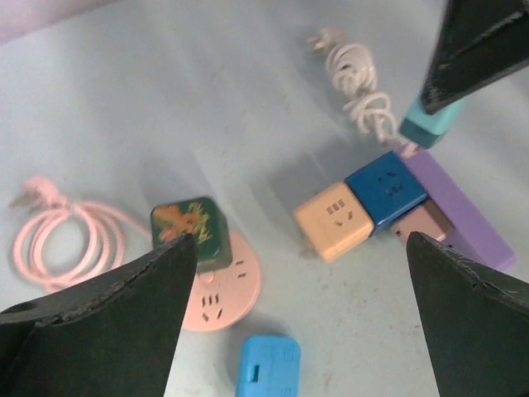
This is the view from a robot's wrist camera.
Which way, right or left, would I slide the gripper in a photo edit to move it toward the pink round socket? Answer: Left.
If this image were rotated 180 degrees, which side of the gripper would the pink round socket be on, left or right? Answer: Right.
